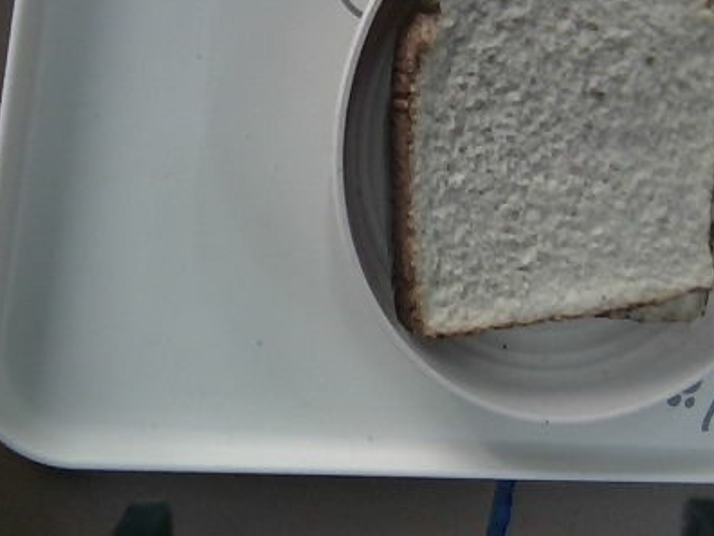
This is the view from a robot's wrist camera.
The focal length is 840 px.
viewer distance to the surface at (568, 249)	26.8 centimeters
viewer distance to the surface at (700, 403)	35.2 centimeters
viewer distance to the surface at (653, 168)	26.9 centimeters
